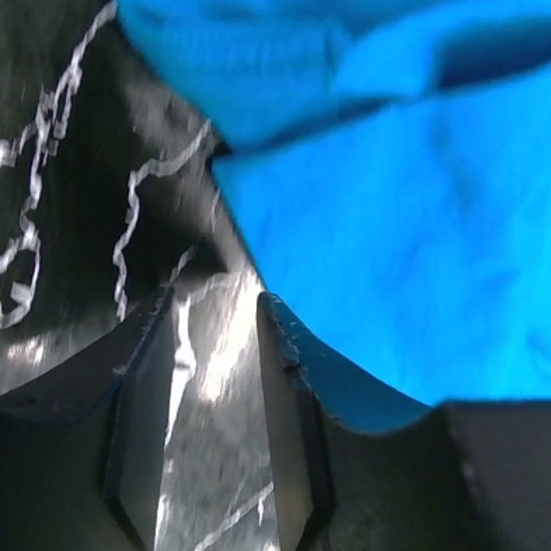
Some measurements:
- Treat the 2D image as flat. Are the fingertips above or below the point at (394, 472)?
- above
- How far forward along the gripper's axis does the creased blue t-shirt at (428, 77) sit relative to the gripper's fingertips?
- 34 millimeters
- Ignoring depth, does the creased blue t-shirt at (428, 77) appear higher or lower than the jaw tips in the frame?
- higher
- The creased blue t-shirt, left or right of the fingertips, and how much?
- 52 millimeters to the right
